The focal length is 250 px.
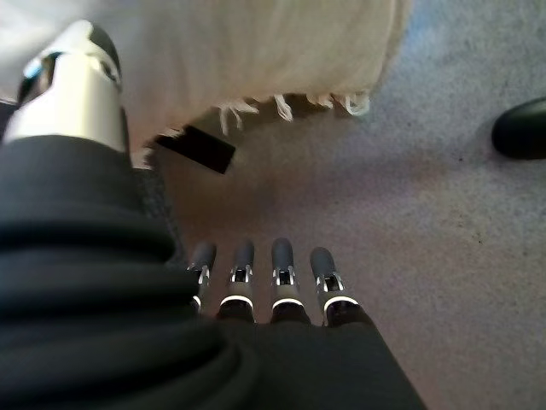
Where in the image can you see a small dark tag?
(196, 149)

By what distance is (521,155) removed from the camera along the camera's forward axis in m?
0.243

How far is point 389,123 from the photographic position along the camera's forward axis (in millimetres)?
290
